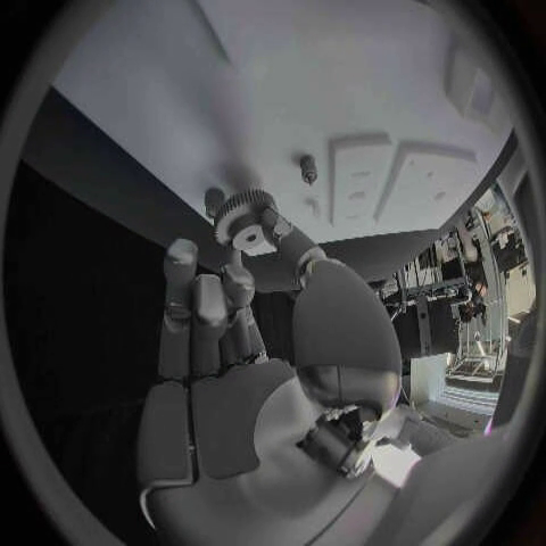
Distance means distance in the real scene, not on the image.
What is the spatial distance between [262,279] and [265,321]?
0.955 meters

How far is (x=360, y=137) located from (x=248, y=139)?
0.088 metres

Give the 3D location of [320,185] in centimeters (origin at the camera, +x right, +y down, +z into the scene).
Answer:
(5.3, -7.2, 14.4)

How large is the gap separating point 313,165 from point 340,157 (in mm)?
23

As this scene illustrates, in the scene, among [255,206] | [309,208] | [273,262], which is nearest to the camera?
[255,206]

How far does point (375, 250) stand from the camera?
0.287 meters

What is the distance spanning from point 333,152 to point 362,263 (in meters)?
0.333

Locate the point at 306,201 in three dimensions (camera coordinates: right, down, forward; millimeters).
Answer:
(44, -66, 168)

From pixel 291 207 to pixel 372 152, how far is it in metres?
0.102

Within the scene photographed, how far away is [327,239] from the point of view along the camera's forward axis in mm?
249

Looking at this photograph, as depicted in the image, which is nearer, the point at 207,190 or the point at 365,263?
the point at 207,190

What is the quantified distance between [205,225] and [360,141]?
0.203 m

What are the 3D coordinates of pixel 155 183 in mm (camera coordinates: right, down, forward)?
(-121, -76, 127)

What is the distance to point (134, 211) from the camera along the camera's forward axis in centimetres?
15.7

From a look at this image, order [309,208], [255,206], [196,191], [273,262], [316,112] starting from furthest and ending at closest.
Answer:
[273,262] → [309,208] → [196,191] → [255,206] → [316,112]

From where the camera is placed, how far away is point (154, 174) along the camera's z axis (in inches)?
4.46

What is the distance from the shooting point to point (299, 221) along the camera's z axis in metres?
0.202

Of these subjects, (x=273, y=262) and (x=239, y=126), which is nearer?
(x=239, y=126)

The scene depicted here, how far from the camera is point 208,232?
0.224m

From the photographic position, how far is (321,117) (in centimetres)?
8.3

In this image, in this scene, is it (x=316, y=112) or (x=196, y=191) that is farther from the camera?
(x=196, y=191)

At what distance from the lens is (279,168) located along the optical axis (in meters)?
0.127

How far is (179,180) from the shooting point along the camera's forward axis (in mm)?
126
